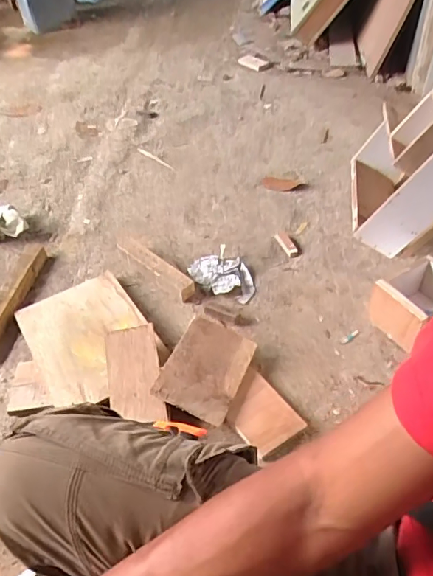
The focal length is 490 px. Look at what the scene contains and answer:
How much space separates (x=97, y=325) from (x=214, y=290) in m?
0.282

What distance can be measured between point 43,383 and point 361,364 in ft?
2.072

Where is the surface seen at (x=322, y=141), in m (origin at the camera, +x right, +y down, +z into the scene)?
(0.363, -0.499, 1.695)

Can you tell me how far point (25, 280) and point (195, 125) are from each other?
893 millimetres

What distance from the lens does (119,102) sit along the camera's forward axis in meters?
1.893

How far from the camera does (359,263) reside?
1.206m

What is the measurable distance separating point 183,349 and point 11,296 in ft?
1.490

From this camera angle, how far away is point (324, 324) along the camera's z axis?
105.8 cm

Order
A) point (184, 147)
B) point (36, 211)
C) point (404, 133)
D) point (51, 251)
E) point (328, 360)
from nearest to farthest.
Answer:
point (328, 360), point (404, 133), point (51, 251), point (36, 211), point (184, 147)

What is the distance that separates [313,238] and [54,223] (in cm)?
70.7

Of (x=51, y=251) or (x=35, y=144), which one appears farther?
(x=35, y=144)

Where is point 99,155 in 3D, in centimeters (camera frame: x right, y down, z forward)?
(-39.0, -44.1, 162.8)

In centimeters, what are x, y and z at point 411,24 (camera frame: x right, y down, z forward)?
(68.4, -92.1, 174.7)

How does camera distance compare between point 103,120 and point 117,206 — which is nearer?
point 117,206

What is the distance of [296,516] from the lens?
340 millimetres

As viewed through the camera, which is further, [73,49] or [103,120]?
[73,49]

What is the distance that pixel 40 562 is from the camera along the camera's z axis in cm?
43.8

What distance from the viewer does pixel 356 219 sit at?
3.633 ft

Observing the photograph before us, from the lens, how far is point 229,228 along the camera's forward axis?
131.9cm

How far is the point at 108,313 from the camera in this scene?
3.505 feet

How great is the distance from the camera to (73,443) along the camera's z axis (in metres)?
0.444

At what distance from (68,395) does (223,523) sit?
25.36 inches

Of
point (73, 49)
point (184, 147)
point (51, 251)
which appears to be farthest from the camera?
point (73, 49)
